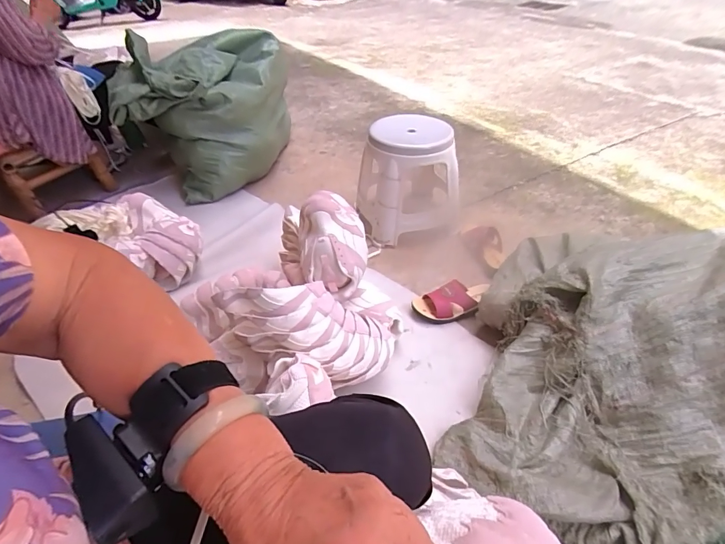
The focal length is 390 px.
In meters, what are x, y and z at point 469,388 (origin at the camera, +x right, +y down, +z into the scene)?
(0.226, 0.245, 0.814)

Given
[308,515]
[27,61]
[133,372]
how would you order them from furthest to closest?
[27,61]
[133,372]
[308,515]

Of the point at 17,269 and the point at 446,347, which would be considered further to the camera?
the point at 446,347

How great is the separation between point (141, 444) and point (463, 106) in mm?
2276

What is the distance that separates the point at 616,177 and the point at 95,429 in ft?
5.753

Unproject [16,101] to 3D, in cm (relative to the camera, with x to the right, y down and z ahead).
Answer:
(-98.1, -48.5, 109.9)

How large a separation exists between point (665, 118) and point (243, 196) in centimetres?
201.0

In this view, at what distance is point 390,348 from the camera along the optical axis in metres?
0.775

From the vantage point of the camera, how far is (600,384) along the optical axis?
0.712 meters

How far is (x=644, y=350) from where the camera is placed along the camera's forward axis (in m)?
0.711

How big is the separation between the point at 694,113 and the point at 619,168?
86.0 centimetres

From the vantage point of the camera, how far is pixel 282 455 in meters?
0.225

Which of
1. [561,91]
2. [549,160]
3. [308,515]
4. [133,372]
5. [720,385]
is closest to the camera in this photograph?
[308,515]

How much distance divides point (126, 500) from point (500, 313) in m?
0.782

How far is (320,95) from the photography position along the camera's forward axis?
2298 millimetres

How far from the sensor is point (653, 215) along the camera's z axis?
4.251 ft

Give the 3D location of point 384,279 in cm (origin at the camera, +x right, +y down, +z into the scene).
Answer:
(6.4, 2.1, 110.2)

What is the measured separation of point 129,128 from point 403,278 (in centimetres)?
132.3

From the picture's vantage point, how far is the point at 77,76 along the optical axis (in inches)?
46.40

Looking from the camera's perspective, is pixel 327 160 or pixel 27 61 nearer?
pixel 27 61

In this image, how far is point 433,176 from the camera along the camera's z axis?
1.362 m

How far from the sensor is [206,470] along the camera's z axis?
8.16 inches

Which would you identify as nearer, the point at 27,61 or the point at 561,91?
the point at 27,61
